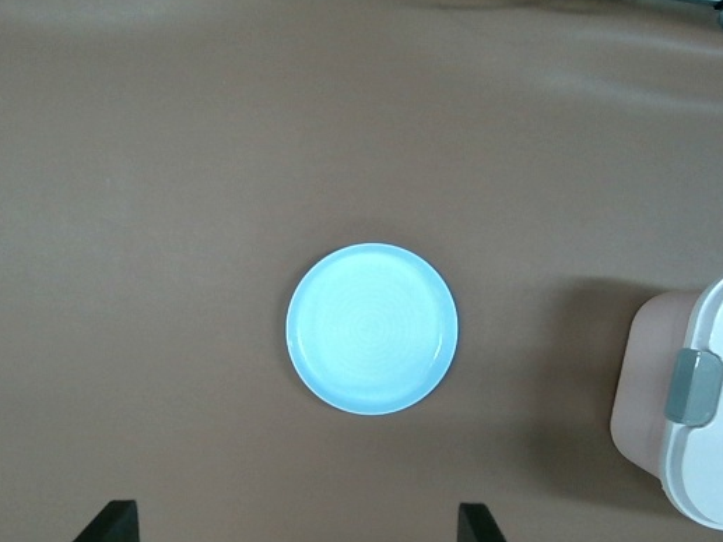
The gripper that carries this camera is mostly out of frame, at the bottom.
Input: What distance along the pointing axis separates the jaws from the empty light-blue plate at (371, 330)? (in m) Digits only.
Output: 0.438
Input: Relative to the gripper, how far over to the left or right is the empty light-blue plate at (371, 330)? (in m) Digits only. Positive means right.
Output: +0.053
